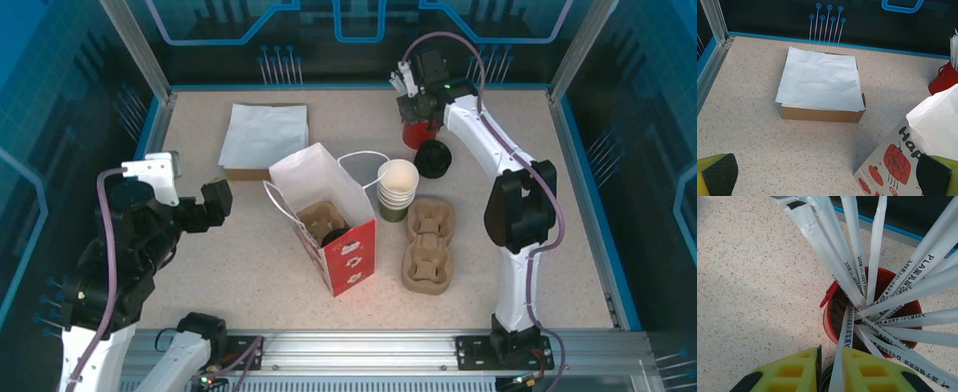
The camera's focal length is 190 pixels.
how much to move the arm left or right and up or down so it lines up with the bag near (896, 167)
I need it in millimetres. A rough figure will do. 95 to the right, 130 down
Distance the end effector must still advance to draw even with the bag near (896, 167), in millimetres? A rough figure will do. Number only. 116
